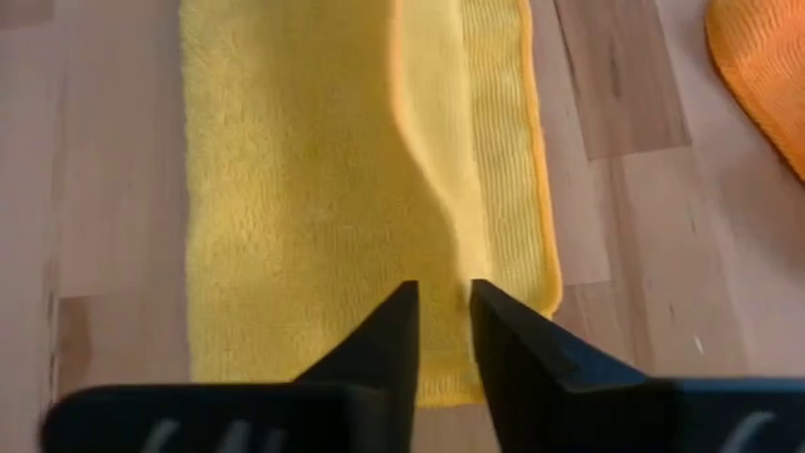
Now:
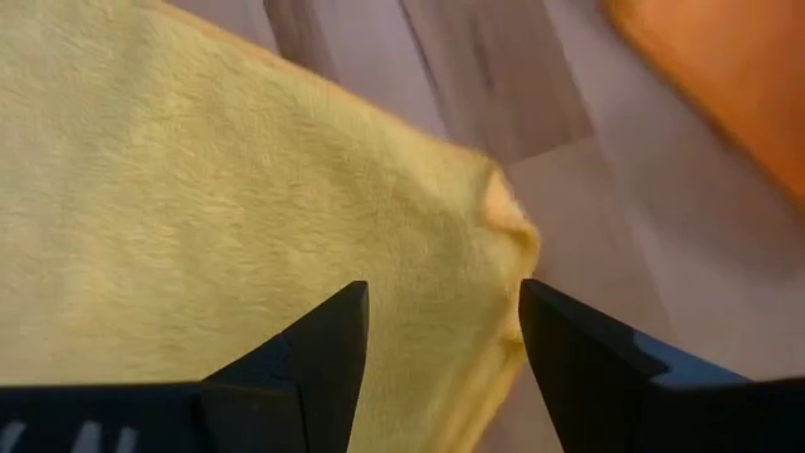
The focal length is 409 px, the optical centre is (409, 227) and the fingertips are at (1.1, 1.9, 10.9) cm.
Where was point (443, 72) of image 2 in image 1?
[584, 76]
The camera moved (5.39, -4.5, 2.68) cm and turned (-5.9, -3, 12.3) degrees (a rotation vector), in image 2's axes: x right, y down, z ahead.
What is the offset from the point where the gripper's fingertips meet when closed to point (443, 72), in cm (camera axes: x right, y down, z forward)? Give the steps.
Match in image 1: (584, 76)
Lens distortion: small
Without the rotation = (584, 76) rotated by (5.9, 3, -12.3) degrees = (575, -17)
Disparity in x = 575 - 443 = 132 px
Pixels from centre = 575 - 409 = 166 px
Depth = (focal length * move right - pixels from centre * move ahead) / disparity = (409 * 5.39 - 166 * 2.68) / 132 = (2204.51 - 444.88) / 132 = 1759.63 / 132 = 13.3 cm
Right of the camera = (x - centre x) * depth / focal length = (443 - 409) * 13.3 / 409 = 1.1 cm
Down from the camera = (y - centre y) * depth / focal length = (72 - 227) * 13.3 / 409 = -5.0 cm
Offset = (right, down, depth) - fingertips = (1.1, -5.0, 13.3) - (1.1, 1.9, 10.9) = (0.0, -6.9, 2.4) cm
Between the fingers? no
